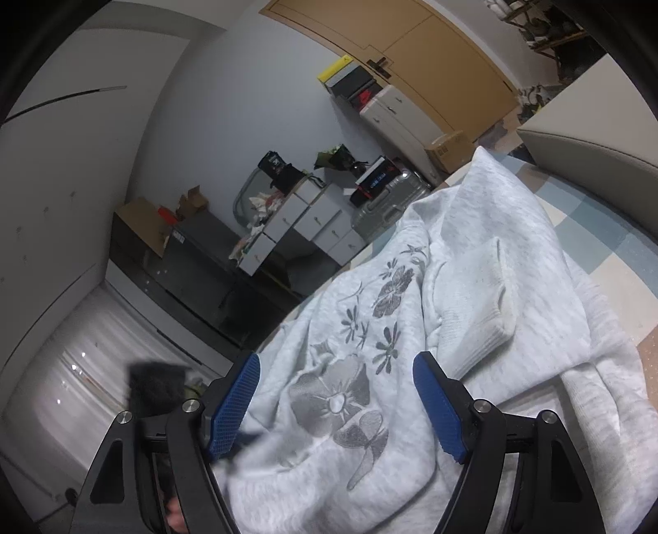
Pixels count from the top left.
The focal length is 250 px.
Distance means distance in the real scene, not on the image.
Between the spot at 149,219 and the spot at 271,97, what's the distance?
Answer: 177 centimeters
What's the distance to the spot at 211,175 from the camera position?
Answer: 202 centimeters
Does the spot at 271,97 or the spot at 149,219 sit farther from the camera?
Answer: the spot at 149,219
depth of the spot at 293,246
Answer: 210 centimeters
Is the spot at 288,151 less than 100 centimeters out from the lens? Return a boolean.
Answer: false
